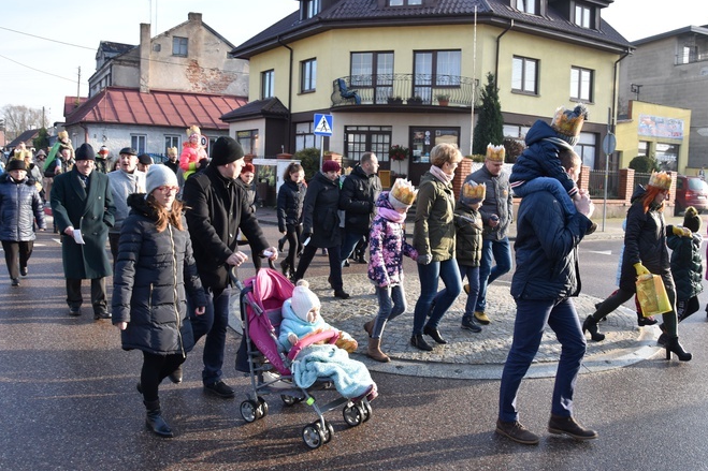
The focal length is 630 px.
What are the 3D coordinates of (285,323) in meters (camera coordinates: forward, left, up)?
(4.43, 0.48, -0.62)

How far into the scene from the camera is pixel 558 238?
3871mm

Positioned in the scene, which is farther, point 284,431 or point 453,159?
point 453,159

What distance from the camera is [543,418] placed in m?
4.64

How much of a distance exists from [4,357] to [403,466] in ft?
13.2

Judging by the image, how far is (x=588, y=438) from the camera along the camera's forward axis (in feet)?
13.9

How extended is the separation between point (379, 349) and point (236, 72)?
1711 inches

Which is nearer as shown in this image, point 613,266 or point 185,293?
point 185,293

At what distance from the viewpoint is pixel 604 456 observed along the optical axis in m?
4.04

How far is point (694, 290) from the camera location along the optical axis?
263 inches

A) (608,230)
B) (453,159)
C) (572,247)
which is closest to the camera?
(572,247)

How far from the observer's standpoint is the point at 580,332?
4.32m

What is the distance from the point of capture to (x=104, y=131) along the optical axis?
38003 mm

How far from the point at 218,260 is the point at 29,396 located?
5.94 ft

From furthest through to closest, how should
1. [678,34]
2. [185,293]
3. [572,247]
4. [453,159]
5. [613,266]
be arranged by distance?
[678,34], [613,266], [453,159], [185,293], [572,247]

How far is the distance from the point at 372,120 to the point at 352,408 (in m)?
21.9

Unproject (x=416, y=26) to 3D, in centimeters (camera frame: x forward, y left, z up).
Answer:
(2457, -247, 829)

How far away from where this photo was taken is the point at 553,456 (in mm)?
4021

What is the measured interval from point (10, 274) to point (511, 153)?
1783 cm

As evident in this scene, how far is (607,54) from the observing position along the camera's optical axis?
27.7 metres

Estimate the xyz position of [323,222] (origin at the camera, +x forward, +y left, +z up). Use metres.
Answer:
(8.42, 0.40, 0.17)

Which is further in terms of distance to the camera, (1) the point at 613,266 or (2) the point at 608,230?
(2) the point at 608,230

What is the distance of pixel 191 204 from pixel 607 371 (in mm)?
4039
